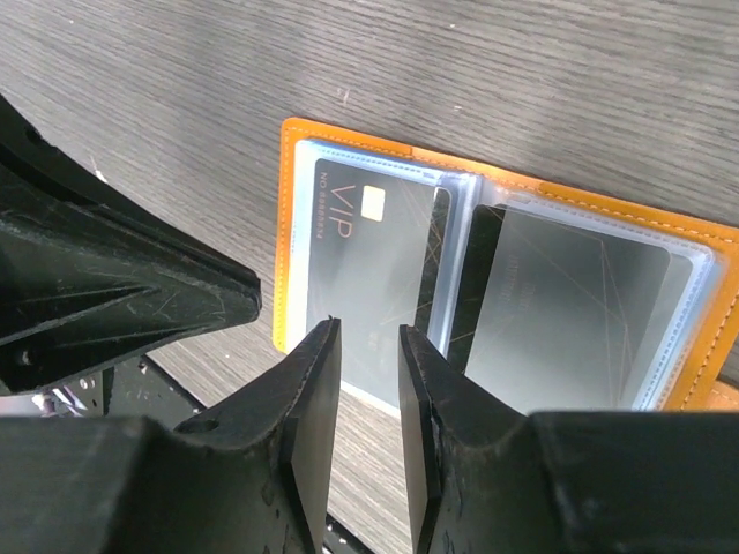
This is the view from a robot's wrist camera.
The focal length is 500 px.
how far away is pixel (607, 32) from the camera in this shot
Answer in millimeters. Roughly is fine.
126
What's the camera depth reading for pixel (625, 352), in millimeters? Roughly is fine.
139
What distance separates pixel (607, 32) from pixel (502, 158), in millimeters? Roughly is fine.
42
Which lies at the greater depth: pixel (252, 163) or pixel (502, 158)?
pixel (252, 163)
